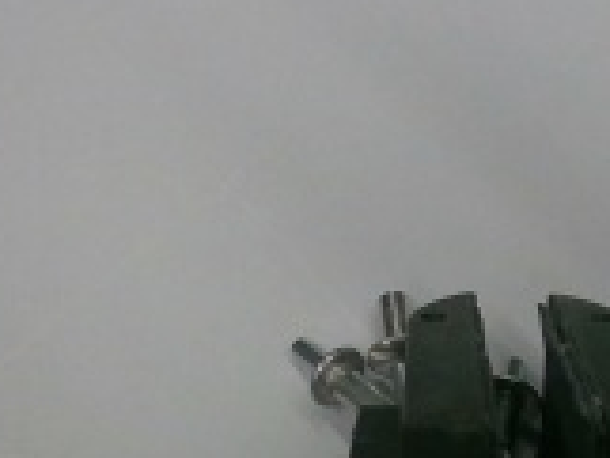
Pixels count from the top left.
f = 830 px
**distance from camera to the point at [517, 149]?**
From the lens, the point at [517, 149] is about 12.8 centimetres away.

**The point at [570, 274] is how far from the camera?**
The depth at the point at [570, 274] is 11.7 centimetres.

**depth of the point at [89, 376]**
The point at [89, 376] sits 12.6 centimetres from the camera.

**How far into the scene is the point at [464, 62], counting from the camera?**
The camera is separated from the point at [464, 62] by 13.7 centimetres.

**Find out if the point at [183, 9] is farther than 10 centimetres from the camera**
Yes.

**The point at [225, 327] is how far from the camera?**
The depth of the point at [225, 327] is 12.5 centimetres.

